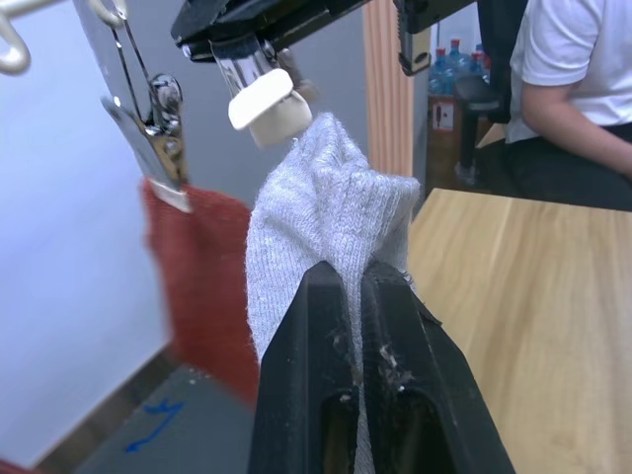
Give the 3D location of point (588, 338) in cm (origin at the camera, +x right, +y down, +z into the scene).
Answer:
(21.4, 8.2, 29.8)

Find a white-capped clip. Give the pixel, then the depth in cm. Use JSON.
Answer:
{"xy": [269, 104], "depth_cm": 14.2}

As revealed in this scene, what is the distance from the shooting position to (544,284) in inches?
13.57

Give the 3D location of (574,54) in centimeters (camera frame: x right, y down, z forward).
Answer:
(52.7, -36.4, 77.4)

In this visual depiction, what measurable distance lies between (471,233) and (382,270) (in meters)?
0.37

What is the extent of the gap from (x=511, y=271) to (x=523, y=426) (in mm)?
154

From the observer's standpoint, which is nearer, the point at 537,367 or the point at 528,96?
the point at 537,367

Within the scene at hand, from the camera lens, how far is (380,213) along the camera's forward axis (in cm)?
8.9

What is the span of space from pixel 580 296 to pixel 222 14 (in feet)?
1.16

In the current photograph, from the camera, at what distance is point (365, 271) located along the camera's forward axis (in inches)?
3.36

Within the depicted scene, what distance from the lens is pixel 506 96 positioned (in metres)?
0.89

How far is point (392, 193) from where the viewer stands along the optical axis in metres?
0.09

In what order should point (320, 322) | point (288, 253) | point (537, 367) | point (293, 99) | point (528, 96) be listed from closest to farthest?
point (320, 322), point (288, 253), point (293, 99), point (537, 367), point (528, 96)

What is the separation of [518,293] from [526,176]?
2.061 feet

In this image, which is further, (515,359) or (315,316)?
(515,359)

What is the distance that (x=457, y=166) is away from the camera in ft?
3.25

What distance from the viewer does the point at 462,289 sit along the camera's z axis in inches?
13.86

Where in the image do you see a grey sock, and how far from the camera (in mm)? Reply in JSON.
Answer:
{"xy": [327, 222], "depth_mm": 95}

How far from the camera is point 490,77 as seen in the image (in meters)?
0.92
